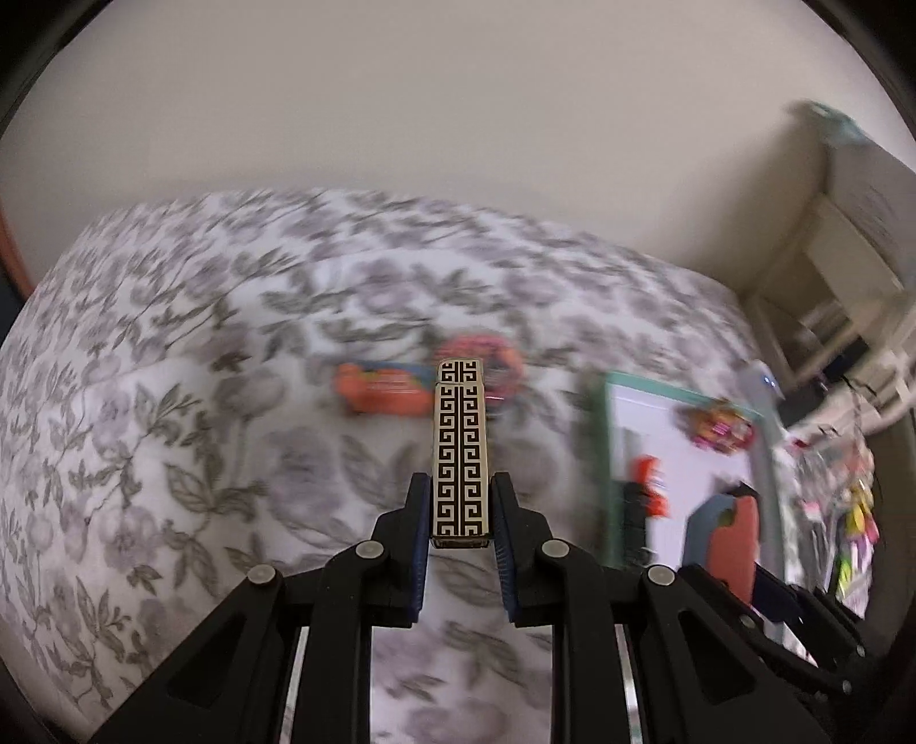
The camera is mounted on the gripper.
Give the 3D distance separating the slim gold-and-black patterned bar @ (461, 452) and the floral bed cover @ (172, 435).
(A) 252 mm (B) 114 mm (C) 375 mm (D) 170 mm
A
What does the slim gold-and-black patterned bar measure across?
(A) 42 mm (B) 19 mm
B
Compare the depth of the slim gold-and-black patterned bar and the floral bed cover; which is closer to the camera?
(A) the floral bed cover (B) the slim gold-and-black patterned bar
B
